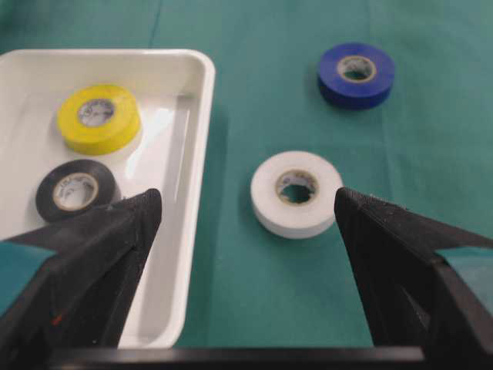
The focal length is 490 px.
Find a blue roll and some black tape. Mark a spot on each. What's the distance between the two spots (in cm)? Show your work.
Blue roll: at (355, 69), depth ≈ 49.7 cm
Black tape: at (88, 173), depth ≈ 41.9 cm
Offset across the image ≈ 26.9 cm
Depth offset = 49.7 − 41.9 = 7.8 cm
Straight-line distance = √(offset across the image² + depth offset²) = √(26.9² + 7.8²) = 28.0 cm
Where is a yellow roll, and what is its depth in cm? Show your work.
Position in the image: (98, 119)
Edge pixels: (61, 132), (136, 107)
Apparent size = √((136 − 61)² + (132 − 107)²) = 79 px
Physical size ≈ 7.2 cm
Distance from the camera = focal length × physical size / apparent size = 490 × 7.2 / 79 = 44.7 cm
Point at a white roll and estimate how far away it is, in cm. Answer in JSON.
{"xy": [288, 219], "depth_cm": 39.1}
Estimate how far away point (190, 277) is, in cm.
38.7
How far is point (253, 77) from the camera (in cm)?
50.4
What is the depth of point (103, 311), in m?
0.129
